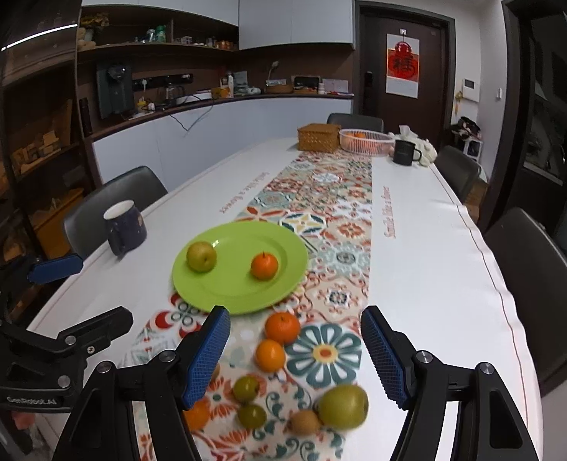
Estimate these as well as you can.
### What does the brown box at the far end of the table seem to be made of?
Woven wicker or rattan

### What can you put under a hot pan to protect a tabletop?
A trivet

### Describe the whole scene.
A long white table with a colorful patterned strip down its middle stands in a kitchen or dining area, with dark chairs around it. Fruit, a green plate, mugs and baskets sit on the table, and black gripper parts with blue pads reach in from the near side. Behind it are white cabinets, dark shelves and a dark door with a red and white hanging.

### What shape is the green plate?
Round

### I'd like to know the distance between the large green apple at (342, 406) and the dark blue mug at (125, 226).
47.7cm

### Quick sanity check: the spot at (157, 175) more than 200cm out from the camera?
No

